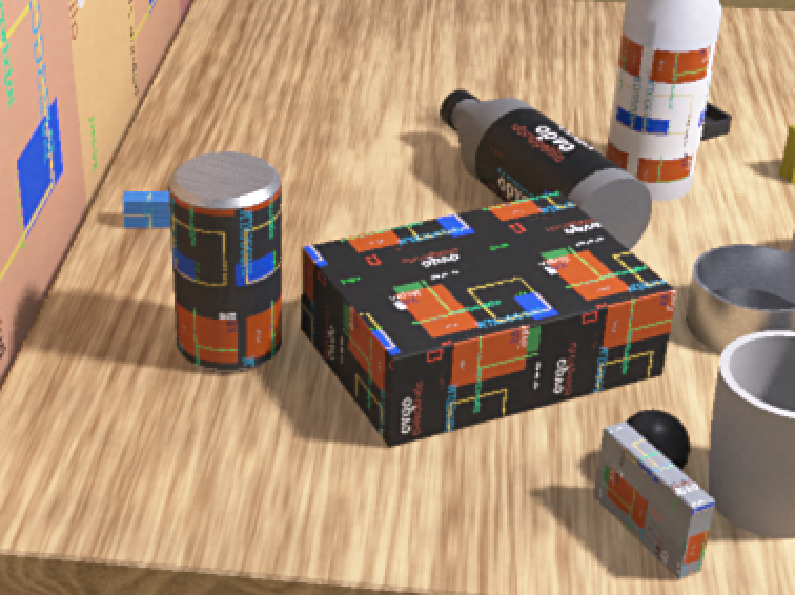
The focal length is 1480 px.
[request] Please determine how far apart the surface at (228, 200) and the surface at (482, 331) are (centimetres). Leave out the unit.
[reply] 16.1
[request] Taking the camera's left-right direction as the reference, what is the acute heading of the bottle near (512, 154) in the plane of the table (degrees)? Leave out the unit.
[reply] 60
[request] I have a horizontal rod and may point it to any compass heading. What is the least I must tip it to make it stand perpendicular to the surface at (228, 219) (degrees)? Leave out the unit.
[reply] 1
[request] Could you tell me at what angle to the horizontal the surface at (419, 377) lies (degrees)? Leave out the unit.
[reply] 90
